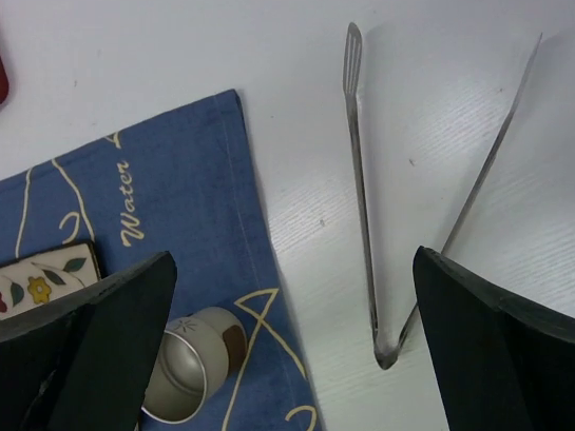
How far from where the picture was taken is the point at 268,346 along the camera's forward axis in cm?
38.4

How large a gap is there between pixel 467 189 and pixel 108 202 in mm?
352

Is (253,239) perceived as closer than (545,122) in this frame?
No

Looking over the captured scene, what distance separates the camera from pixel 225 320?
37.9 cm

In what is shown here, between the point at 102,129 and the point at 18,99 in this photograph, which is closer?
the point at 102,129

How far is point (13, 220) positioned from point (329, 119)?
392mm

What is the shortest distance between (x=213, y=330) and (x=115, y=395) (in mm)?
255

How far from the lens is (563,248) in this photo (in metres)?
0.30

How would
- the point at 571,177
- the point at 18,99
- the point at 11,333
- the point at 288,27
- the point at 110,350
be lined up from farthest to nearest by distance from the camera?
the point at 18,99, the point at 288,27, the point at 571,177, the point at 110,350, the point at 11,333

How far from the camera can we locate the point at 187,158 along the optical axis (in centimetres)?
40.6

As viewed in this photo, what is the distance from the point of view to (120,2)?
428 mm

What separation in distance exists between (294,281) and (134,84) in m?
0.26

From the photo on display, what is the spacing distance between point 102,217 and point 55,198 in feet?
0.23

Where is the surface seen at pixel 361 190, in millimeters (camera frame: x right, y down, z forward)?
(62, -21, 347)

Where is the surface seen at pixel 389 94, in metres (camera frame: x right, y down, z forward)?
(0.084, -0.099, 0.335)

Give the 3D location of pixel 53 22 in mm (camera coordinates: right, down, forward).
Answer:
(-257, -212, 461)

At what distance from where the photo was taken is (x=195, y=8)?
39.7 cm

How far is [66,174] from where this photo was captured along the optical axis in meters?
0.46

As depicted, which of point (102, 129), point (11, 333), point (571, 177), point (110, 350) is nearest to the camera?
point (11, 333)

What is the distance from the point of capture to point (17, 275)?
0.48m

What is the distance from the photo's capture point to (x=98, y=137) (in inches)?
17.60

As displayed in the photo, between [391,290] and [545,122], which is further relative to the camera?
[391,290]

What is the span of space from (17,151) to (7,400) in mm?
509
